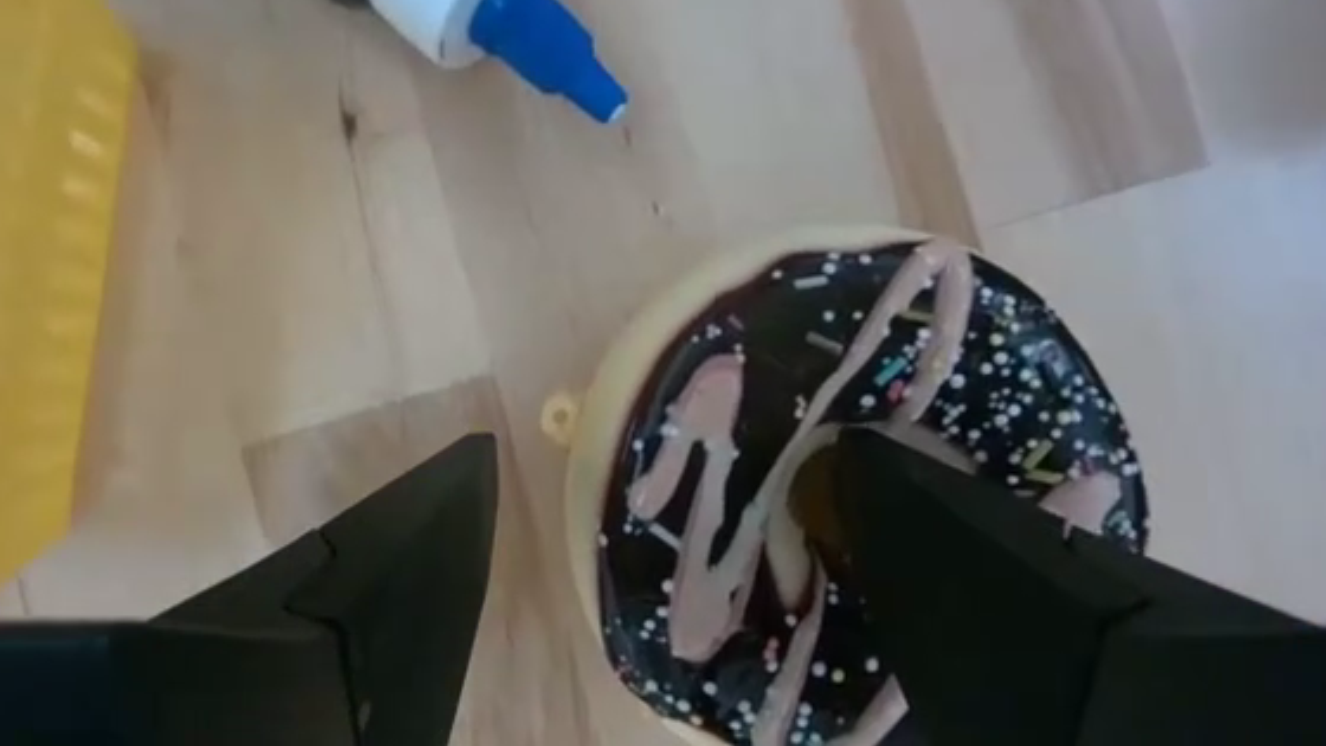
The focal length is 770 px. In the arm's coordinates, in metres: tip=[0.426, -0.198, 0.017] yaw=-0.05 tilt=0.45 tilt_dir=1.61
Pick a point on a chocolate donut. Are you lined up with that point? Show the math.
Chocolate donut: at (787, 335)
Spot straight below the gripper: (677, 463)
Offset right in the picture ~ 0.014 m
Offset up in the picture ~ 0.018 m
Picture right, in the arm's axes = (cos(yaw), sin(yaw)) = (cos(-0.05), sin(-0.05)) = (0.999, -0.050)
Picture up, in the arm's axes = (-sin(yaw), cos(yaw)) = (0.050, 0.999)
Move = offset right * picture right + offset up * picture up = 0.014 * (0.999, -0.050) + 0.018 * (0.050, 0.999) = (0.015, 0.017) m
Target = tip + move = (0.426, -0.198) + (0.015, 0.017) = (0.441, -0.181) m
Distance to move = sqrt(0.015**2 + 0.017**2) = 0.023 m
Lined up (within 0.02 m)? 0.023 >= 0.02, so no
